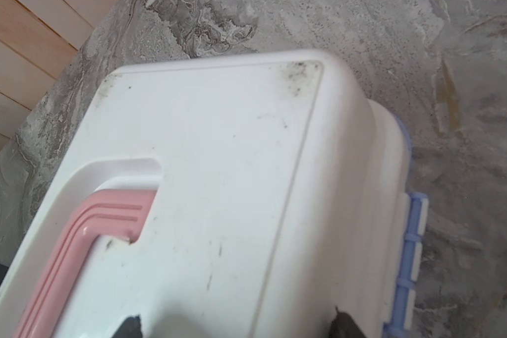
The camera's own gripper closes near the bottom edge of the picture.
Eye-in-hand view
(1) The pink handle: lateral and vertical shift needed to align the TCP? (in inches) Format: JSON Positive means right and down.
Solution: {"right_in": -1.8, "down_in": -0.2}
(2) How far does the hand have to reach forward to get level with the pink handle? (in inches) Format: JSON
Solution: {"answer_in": 1.9}
